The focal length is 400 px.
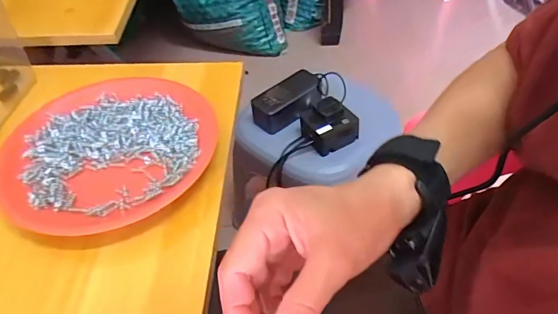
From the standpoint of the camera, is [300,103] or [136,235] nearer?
[136,235]

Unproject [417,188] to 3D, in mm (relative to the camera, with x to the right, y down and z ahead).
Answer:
(88, 20, 244)

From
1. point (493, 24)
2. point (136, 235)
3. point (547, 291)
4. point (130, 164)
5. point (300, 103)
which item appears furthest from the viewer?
point (493, 24)

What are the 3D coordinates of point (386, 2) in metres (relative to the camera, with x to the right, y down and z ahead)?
(0.455, -0.642, 1.691)

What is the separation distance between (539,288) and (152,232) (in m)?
0.302

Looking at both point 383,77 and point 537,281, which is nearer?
point 537,281

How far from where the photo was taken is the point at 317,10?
147.8cm

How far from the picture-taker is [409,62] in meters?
1.803

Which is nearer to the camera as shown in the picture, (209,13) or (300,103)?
(300,103)

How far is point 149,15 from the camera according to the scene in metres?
1.327

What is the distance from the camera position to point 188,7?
1.267m

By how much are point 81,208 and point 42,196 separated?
1.36 inches

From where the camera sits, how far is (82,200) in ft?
1.243

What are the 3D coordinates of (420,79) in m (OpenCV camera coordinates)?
(0.664, -0.359, 1.840)

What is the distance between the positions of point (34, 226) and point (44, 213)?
21 mm

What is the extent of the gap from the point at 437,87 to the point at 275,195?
1.842 metres

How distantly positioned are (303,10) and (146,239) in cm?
127.9

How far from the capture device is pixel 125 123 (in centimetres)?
42.9

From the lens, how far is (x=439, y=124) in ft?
0.937

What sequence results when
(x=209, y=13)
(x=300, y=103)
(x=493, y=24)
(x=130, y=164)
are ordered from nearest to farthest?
1. (x=130, y=164)
2. (x=300, y=103)
3. (x=209, y=13)
4. (x=493, y=24)

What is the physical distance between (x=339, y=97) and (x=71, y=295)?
0.575 m

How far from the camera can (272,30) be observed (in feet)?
4.466

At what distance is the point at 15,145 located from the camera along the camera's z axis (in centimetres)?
41.6
